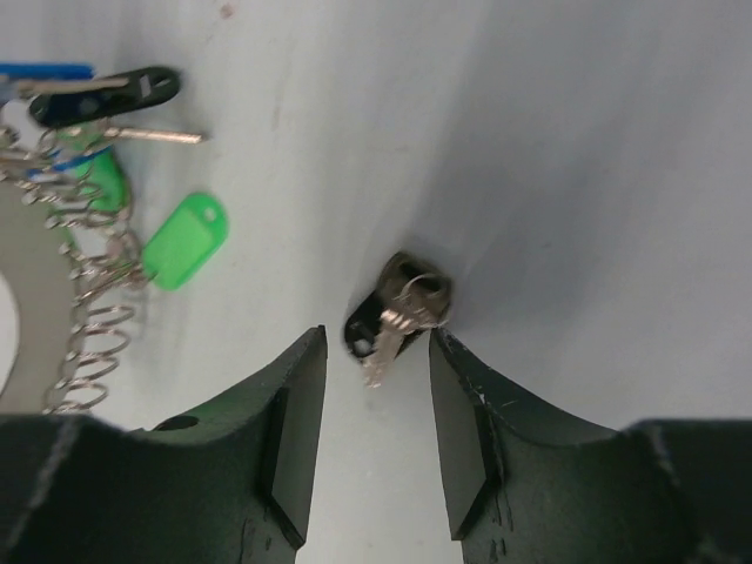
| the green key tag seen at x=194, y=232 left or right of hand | left |
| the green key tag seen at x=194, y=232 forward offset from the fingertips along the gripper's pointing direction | 4.7 cm |
